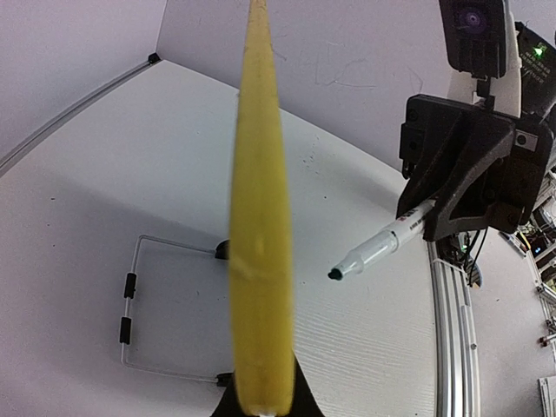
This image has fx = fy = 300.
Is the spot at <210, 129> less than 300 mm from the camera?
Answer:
no
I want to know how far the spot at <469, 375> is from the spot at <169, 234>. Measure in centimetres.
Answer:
51.3 cm
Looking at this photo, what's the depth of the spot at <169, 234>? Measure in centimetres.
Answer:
35.6 cm
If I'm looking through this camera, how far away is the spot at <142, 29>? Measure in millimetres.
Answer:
548 mm
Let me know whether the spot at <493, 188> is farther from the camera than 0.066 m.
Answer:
yes
